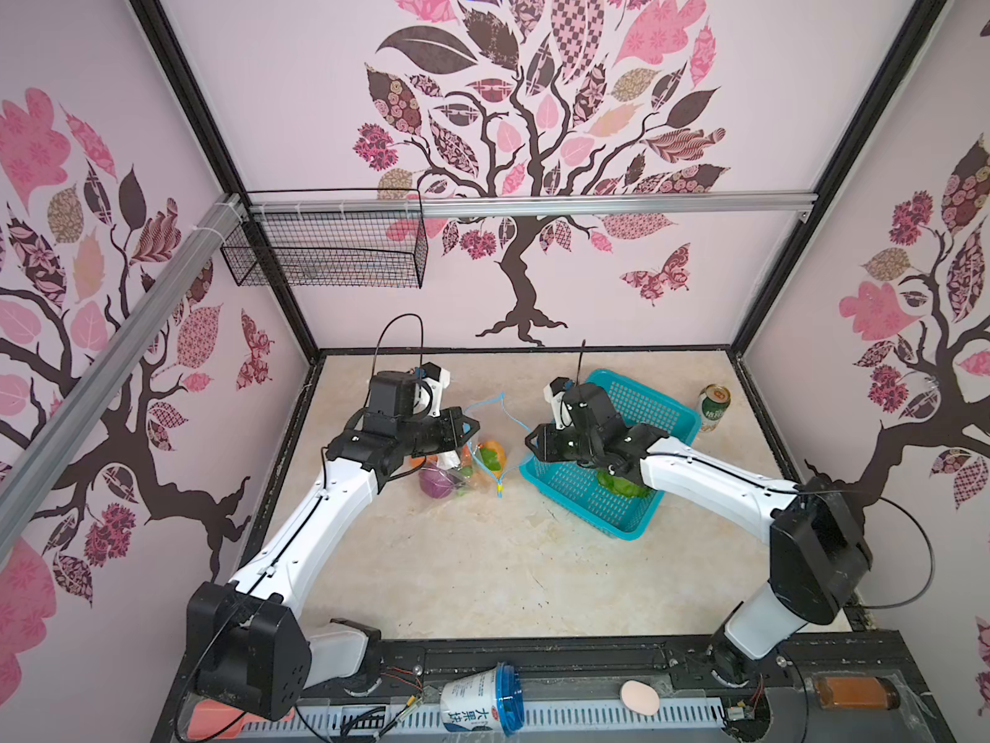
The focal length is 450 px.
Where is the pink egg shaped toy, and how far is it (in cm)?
(640, 697), 72.1 cm
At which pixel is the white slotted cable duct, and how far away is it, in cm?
(325, 719), 72.0 cm
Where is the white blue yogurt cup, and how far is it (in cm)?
(492, 701), 65.6 cm
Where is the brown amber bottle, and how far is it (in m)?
(880, 692), 0.699 m
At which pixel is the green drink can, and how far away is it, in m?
(713, 400), 0.985 m
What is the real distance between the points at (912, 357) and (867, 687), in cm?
53.3
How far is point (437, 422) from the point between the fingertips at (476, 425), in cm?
11.2
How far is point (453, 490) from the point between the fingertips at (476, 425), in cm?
21.1
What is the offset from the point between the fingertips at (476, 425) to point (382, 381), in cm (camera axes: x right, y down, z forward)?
-11.3, -7.3, -19.4
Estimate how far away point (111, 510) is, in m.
0.645
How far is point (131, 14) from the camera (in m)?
0.674
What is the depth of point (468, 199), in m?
0.952
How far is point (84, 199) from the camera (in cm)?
60.1
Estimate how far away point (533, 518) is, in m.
0.931
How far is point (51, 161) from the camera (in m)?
0.560
